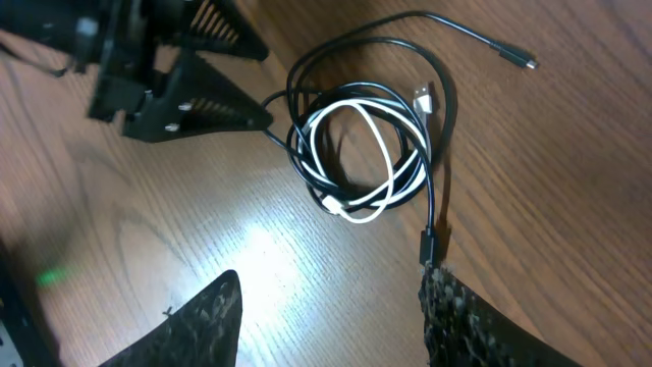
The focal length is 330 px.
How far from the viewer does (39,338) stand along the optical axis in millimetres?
371

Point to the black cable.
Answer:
(430,184)

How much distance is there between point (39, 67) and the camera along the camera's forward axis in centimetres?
38.6

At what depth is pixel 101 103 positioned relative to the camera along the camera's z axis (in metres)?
0.17

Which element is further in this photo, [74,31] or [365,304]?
[365,304]

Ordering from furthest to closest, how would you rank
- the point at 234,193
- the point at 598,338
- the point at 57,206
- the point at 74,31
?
the point at 57,206
the point at 234,193
the point at 598,338
the point at 74,31

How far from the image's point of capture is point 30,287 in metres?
0.38

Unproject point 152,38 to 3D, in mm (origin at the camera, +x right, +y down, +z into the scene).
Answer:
(-95, -80, 182)

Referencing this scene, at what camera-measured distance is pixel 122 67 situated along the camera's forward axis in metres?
0.16

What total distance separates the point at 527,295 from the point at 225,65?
0.33 meters

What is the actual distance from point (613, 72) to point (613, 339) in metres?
0.19

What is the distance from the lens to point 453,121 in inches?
10.38

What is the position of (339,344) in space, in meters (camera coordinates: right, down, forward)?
(0.014, 0.139, 0.282)

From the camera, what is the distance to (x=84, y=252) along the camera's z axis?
36.2 centimetres

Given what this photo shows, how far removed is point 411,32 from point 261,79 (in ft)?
0.46

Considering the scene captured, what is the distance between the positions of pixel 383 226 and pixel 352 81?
12.8 centimetres

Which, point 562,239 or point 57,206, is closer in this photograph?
point 562,239

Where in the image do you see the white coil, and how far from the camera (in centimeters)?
(359, 220), 27.6 centimeters

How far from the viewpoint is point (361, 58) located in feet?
0.94
